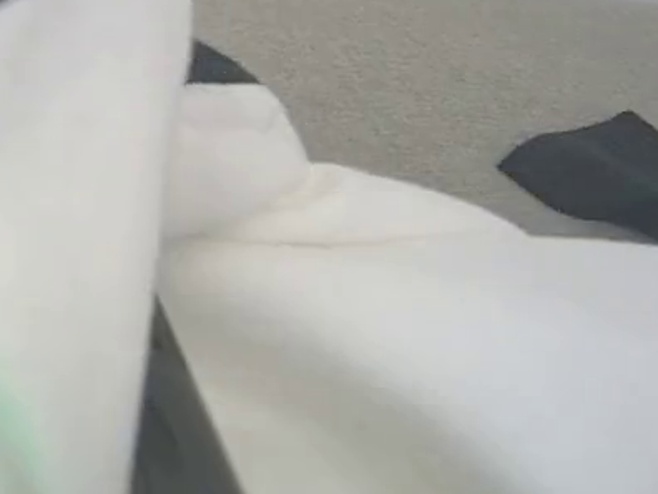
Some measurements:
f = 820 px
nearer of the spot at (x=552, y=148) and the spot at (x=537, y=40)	The spot at (x=552, y=148).
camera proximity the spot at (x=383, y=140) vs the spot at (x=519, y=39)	The spot at (x=383, y=140).
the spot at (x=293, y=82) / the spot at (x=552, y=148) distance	4.1 in.
